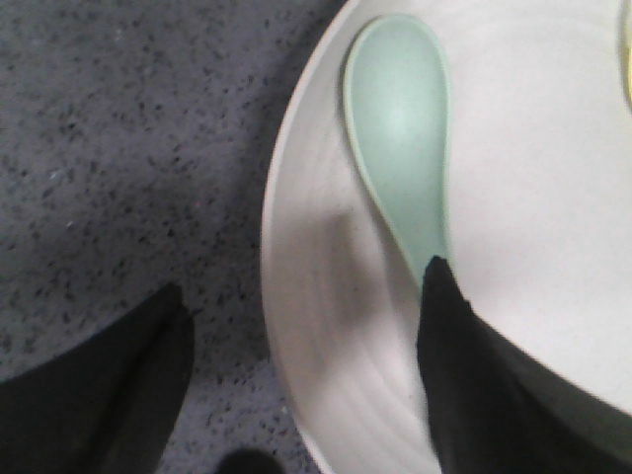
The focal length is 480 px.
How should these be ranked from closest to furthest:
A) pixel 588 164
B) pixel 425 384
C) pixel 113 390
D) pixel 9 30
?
1. pixel 113 390
2. pixel 425 384
3. pixel 9 30
4. pixel 588 164

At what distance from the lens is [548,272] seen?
190 millimetres

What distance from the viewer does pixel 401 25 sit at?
0.502 feet

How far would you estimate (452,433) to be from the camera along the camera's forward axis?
0.306 feet

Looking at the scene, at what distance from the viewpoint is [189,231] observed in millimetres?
165

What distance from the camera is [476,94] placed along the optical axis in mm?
184

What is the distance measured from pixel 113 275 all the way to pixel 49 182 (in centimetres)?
3.6

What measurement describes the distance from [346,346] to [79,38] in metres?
0.135

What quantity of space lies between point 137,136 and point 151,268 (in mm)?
44

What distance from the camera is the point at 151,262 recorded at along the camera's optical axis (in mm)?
162

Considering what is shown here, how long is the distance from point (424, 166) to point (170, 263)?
0.301 feet

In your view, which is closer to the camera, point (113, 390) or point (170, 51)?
point (113, 390)

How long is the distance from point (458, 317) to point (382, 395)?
8.6 centimetres

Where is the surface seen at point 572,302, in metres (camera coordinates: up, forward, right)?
(-0.034, 0.192, 0.100)

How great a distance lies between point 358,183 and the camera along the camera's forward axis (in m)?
0.169

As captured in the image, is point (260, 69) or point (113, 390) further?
point (260, 69)

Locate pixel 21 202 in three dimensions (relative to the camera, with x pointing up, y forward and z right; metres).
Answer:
(0.004, 0.155, -0.094)

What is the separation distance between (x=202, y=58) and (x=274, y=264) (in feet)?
0.250

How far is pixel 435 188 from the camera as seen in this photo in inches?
6.54

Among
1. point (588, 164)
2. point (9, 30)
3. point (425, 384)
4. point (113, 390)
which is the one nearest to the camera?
point (113, 390)

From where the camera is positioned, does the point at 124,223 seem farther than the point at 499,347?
Yes

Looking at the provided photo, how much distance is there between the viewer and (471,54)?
0.589 feet

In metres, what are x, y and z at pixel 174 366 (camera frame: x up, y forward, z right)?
(-0.032, 0.104, -0.030)
